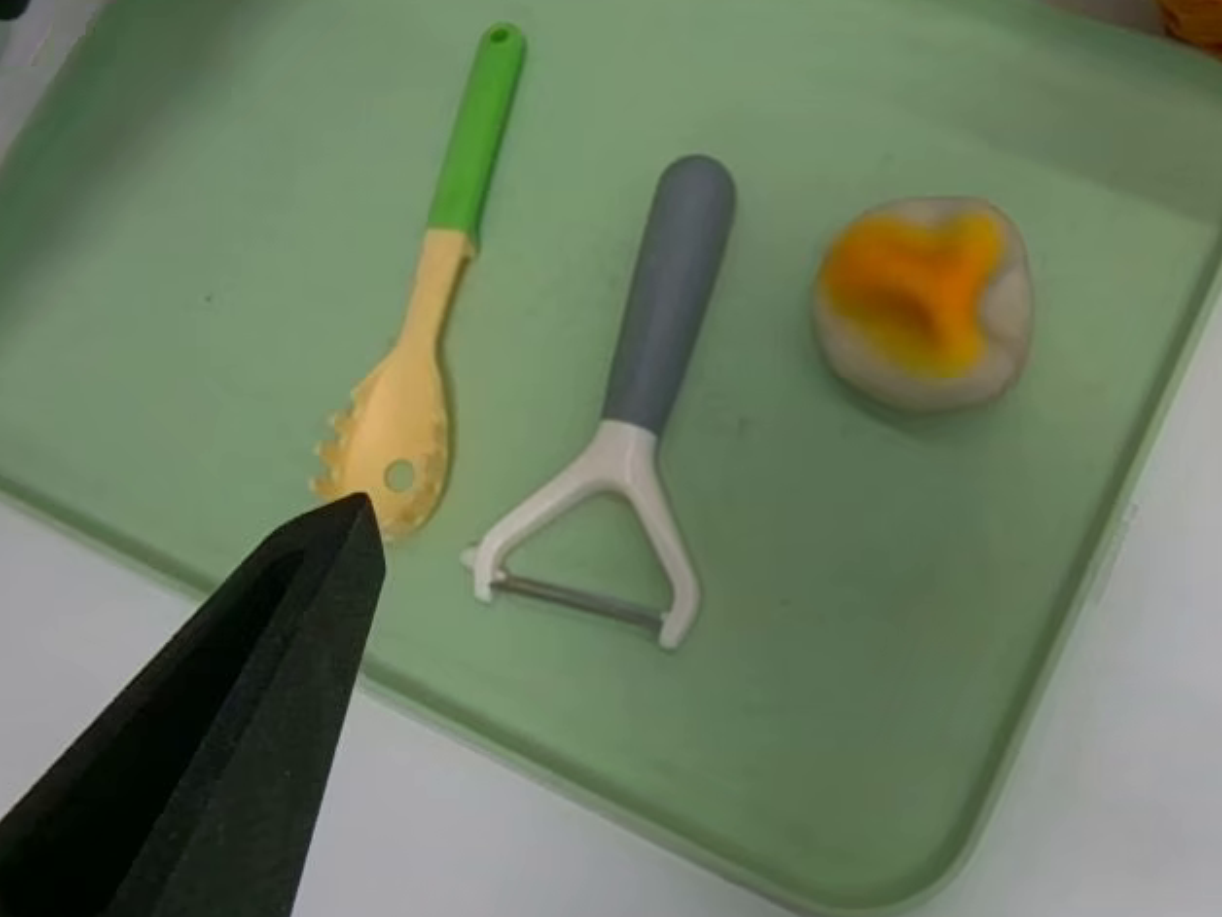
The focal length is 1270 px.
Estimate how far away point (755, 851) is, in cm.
33.8
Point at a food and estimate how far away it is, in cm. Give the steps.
Location: (925, 281)
Endpoints: (814, 305), (1032, 305)
Apparent size = 1032 − 814 = 218 px
Physical size ≈ 5.8 cm
Distance = focal length × physical size / apparent size = 1270 × 5.8 / 218 = 33.8 cm
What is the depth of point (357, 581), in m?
0.116
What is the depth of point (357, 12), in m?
0.429
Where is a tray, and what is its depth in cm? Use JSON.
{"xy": [156, 314], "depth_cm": 41.1}
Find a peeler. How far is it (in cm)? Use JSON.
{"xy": [691, 197], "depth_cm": 36.6}
